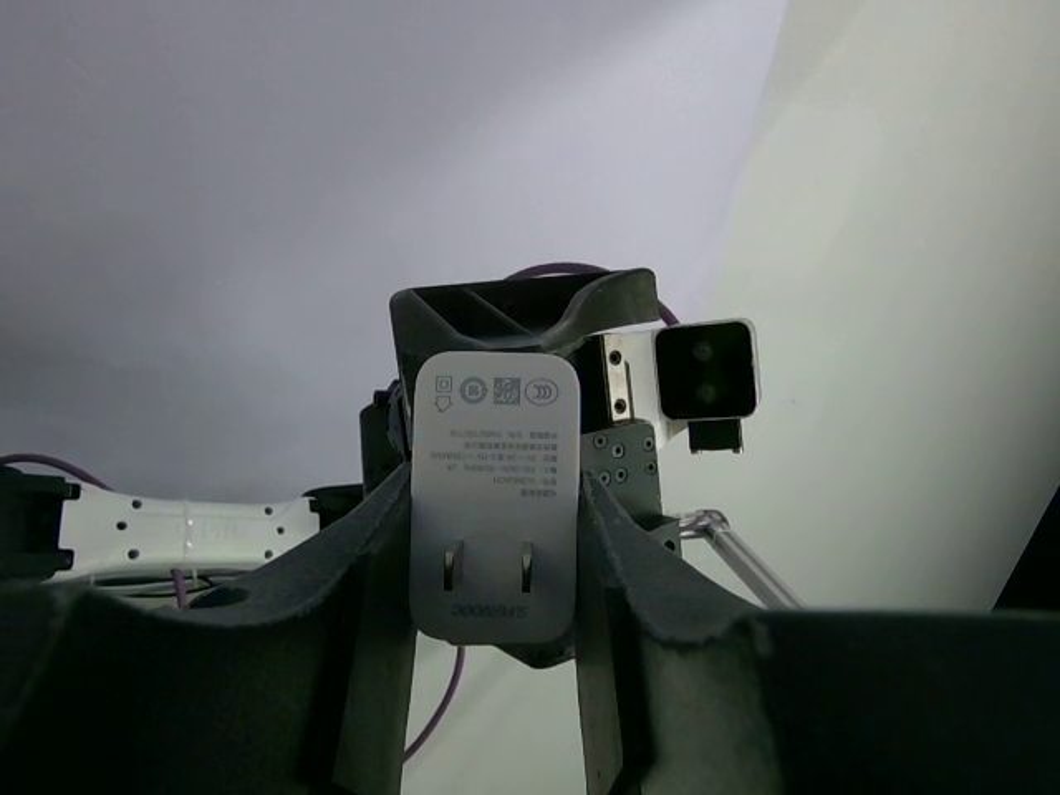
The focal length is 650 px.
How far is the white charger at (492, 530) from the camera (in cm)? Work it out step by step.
Physical span ≈ 5.4 cm
Endpoints: (489, 644), (499, 351)
Apparent span = sqrt((499 - 489)^2 + (644 - 351)^2) = 293 px
Depth = focal length * physical span / apparent span = 650 * 5.4 / 293 = 12.0 cm
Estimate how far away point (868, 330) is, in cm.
96.3
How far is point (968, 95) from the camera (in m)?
0.834
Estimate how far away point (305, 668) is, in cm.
6.5
